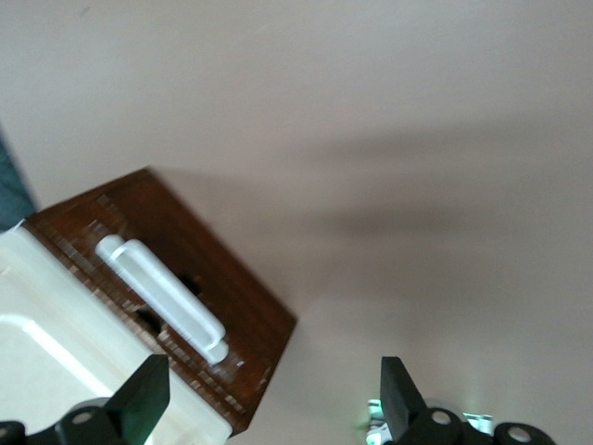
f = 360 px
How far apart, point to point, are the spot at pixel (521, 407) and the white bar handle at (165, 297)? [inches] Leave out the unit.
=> 22.6
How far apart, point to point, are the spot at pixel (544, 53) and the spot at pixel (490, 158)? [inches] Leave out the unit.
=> 4.4
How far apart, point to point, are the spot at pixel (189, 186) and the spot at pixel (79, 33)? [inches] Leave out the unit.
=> 9.9
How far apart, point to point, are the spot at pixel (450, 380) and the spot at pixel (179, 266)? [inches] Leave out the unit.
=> 18.5
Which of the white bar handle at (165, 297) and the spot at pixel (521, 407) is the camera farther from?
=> spot at pixel (521, 407)
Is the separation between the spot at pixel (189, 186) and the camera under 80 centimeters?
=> yes
